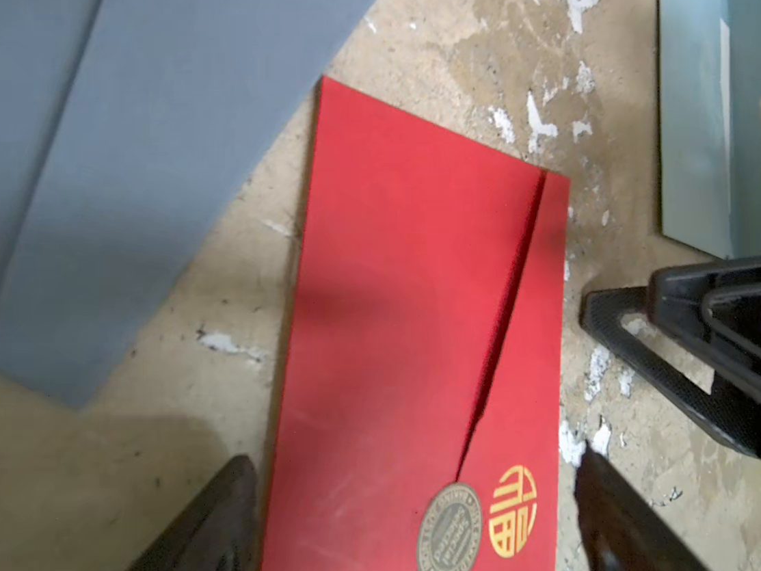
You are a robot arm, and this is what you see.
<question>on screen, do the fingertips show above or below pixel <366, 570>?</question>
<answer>above</answer>
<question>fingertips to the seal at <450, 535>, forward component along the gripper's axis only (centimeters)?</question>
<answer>1.8</answer>
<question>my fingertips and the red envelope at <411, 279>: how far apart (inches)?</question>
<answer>2.0</answer>
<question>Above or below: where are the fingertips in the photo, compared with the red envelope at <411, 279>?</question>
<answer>below</answer>
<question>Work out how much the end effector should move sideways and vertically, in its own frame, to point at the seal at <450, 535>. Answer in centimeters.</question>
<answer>right by 0.8 and down by 4.8</answer>
